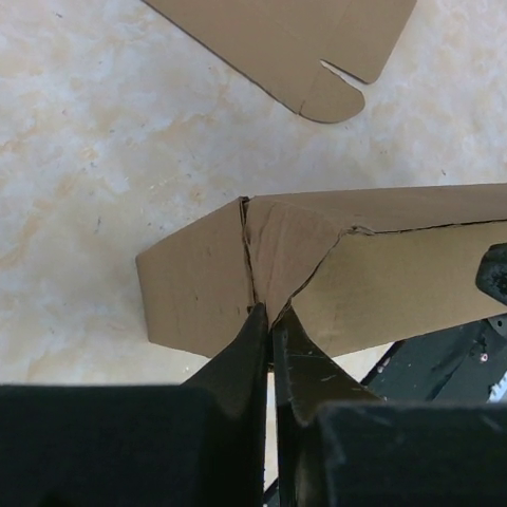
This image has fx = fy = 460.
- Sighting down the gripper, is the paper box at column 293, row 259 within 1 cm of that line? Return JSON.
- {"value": false}
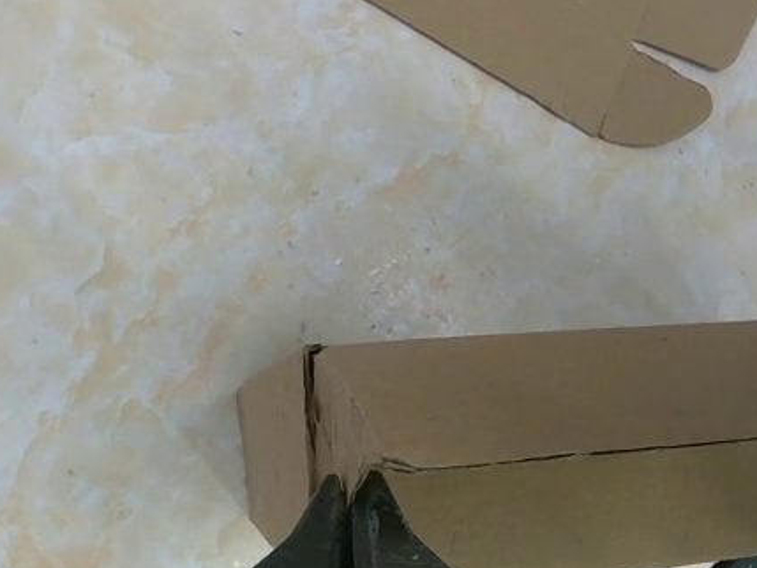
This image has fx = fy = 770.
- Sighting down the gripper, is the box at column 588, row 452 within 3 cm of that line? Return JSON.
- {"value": false}
